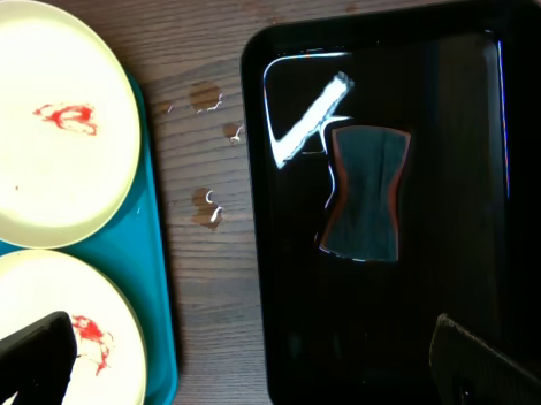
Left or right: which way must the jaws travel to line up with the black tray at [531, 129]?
To center on the black tray, the arm must translate right.
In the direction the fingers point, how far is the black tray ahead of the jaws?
For the fingertips to be even with the black tray, the arm must advance 16.5 centimeters.
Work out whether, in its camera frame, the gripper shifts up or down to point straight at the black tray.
Aiming the end effector at the black tray requires, in the camera image, a move up.
